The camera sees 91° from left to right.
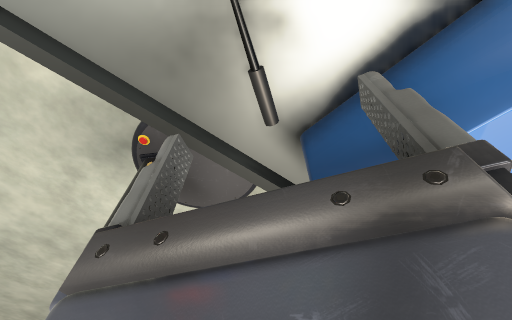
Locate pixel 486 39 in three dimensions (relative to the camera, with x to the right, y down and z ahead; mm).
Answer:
(165, -86, 179)

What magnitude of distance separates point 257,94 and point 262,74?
0.02 metres

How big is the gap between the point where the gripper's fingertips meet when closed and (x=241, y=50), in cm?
11.6

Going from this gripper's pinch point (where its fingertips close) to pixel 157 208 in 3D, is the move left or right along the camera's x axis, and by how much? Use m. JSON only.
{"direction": "left", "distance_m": 0.054}

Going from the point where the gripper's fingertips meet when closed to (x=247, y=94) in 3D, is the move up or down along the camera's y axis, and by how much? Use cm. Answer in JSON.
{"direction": "up", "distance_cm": 4.4}

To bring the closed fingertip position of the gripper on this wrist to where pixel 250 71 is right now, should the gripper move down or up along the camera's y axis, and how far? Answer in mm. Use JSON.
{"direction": "up", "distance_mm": 60}

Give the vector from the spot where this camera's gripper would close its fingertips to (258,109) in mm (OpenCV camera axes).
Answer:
(-4, -31, 118)

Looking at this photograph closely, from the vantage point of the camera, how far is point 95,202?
163.4 cm

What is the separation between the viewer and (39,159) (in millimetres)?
1425

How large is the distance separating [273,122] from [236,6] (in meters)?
0.11

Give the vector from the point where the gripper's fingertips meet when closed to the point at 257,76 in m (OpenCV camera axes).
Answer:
(-0.005, -0.054, 0.081)

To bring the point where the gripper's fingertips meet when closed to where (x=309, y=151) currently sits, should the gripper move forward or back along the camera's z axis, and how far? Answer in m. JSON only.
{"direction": "forward", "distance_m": 0.099}

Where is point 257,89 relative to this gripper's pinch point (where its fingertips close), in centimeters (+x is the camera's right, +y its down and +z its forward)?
(-0.5, -4.4, 8.9)

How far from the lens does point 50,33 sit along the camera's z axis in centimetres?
23.0

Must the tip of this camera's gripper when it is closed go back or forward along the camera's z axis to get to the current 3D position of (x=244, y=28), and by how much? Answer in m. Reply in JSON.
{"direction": "forward", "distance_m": 0.061}

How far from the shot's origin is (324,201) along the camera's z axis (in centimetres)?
6.1

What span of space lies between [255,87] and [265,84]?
10 millimetres

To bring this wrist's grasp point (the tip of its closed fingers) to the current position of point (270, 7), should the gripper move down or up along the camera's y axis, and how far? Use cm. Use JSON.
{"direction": "up", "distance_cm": 10.7}

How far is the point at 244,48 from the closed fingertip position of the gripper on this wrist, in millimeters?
107

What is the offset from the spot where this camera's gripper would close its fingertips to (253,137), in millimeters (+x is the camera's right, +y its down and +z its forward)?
(-9, -2, 140)
